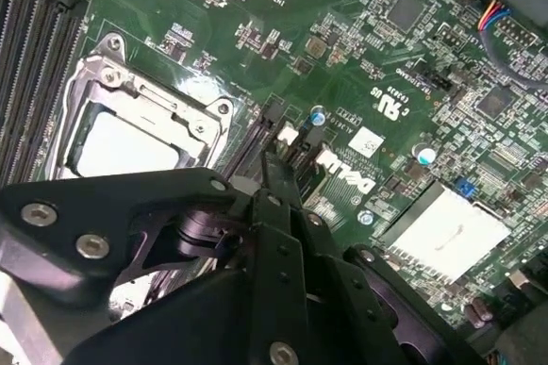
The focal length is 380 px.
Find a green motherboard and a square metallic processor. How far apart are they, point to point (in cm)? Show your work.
Green motherboard: pixel (379, 48), depth ≈ 15.9 cm
Square metallic processor: pixel (444, 234), depth ≈ 18.6 cm
Difference across the image ≈ 9.3 cm
Depth difference = 18.6 - 15.9 = 2.7 cm
Distance = sqrt(difference across the image^2 + depth difference^2) = sqrt(9.3^2 + 2.7^2) = 9.7 cm
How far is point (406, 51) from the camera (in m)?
0.158
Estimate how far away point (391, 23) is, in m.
0.154
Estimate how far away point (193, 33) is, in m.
0.161
